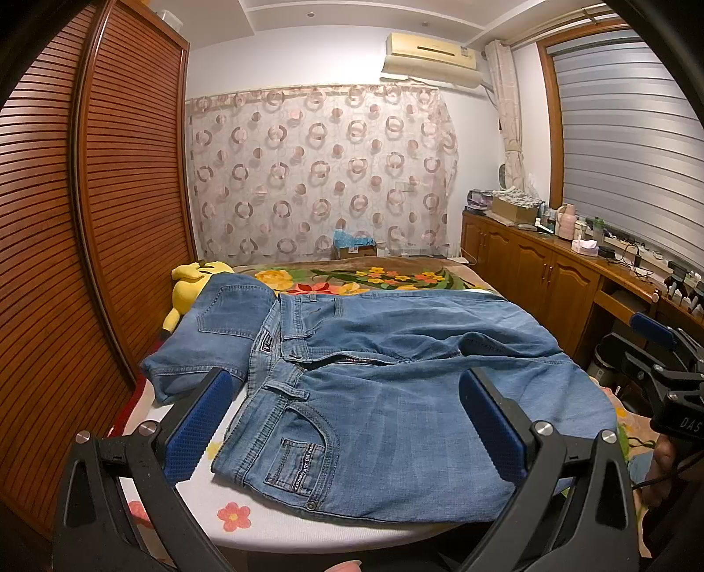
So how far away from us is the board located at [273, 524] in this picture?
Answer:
About 17.1 cm.
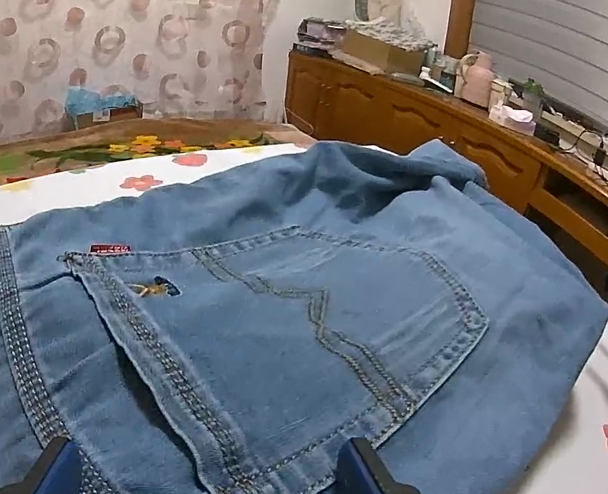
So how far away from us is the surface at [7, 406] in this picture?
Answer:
About 11.1 cm.
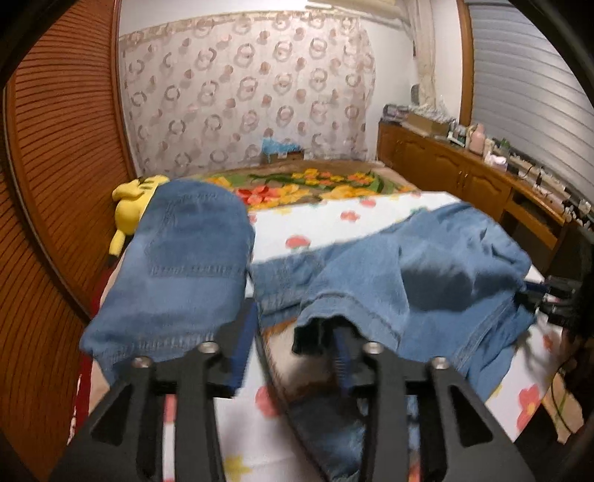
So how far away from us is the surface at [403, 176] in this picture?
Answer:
About 178.5 cm.
